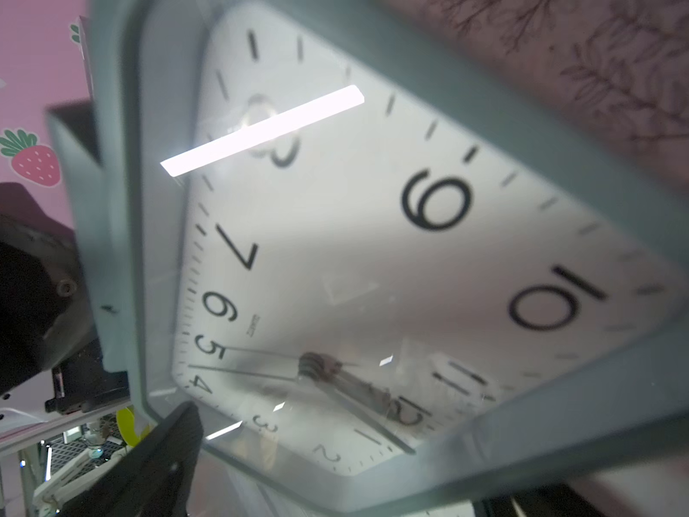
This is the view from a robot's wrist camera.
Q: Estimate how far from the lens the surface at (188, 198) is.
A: around 0.061 meters
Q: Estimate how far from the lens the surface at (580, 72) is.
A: around 0.073 meters
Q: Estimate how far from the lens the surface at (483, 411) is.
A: around 0.081 meters
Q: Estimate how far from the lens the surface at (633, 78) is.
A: around 0.067 meters
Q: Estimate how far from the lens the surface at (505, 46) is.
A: around 0.082 meters
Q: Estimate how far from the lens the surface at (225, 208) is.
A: around 0.065 meters
